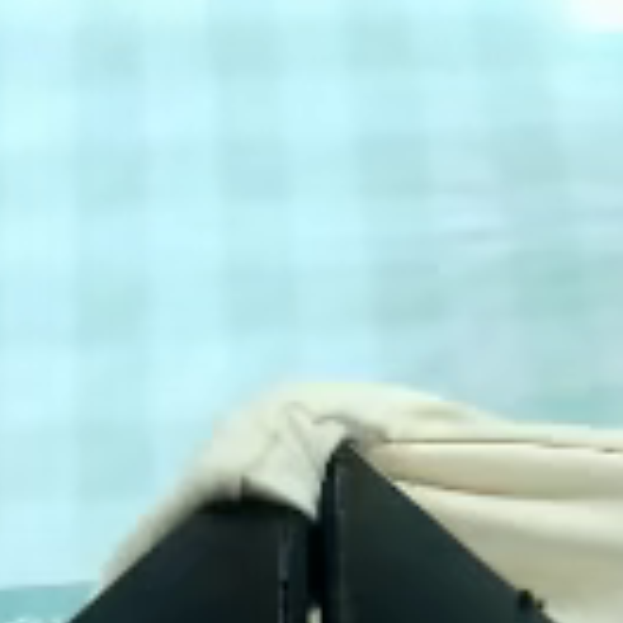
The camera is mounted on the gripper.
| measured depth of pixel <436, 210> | 61cm |
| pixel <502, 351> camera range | 59cm |
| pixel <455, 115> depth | 64cm |
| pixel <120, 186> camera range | 61cm |
